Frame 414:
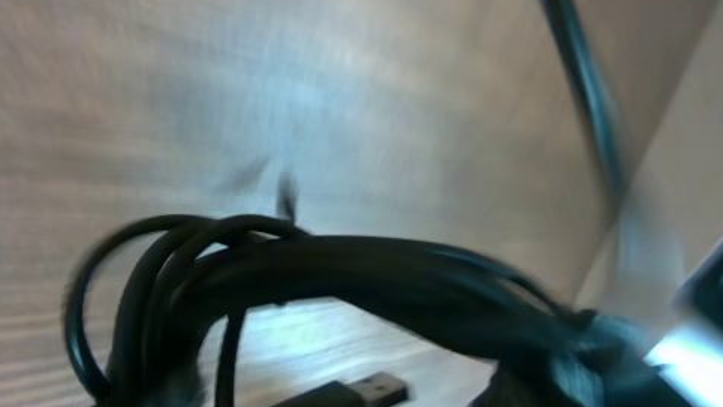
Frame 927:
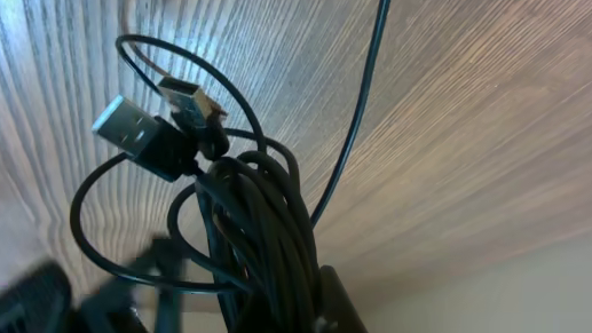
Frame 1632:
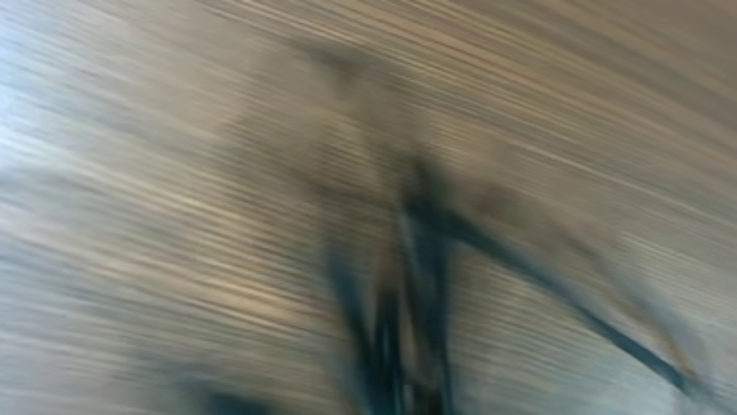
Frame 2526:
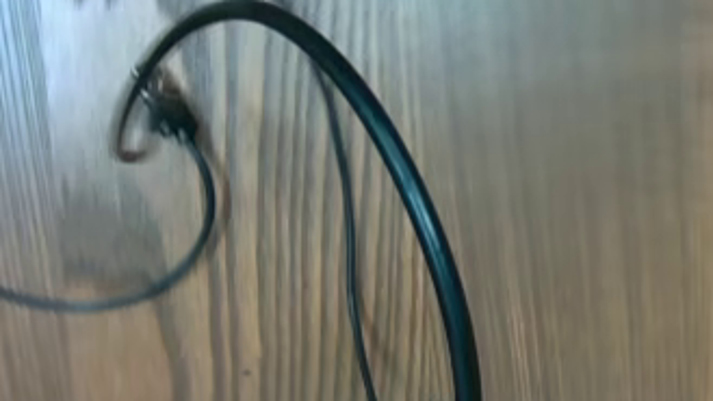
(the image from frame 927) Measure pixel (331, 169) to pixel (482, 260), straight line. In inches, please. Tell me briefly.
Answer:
Pixel (331, 169) and pixel (482, 260) sit about 15.3 inches from each other.
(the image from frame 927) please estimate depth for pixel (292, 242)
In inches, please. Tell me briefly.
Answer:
The depth of pixel (292, 242) is 3.2 inches.
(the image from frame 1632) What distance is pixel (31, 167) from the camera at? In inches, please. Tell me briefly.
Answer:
Pixel (31, 167) appears at a camera distance of 8.4 inches.
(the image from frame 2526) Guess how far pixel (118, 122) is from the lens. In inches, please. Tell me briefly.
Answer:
Along the camera's viewing axis, pixel (118, 122) is 12.2 inches out.
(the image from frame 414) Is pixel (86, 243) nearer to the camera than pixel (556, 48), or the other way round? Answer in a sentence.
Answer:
Out of pixel (556, 48) and pixel (86, 243), closest to the camera is pixel (86, 243).
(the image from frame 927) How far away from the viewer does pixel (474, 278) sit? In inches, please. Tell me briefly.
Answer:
Pixel (474, 278) appears at a camera distance of 25.3 inches.
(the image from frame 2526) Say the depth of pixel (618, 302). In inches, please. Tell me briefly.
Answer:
The photo places pixel (618, 302) at a depth of 11.9 inches.
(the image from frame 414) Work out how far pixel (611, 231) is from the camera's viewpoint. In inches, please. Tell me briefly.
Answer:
The distance from the camera to pixel (611, 231) is 31.0 inches.
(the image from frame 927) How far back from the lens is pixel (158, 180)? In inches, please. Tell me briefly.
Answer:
Pixel (158, 180) is at a depth of 13.3 inches.
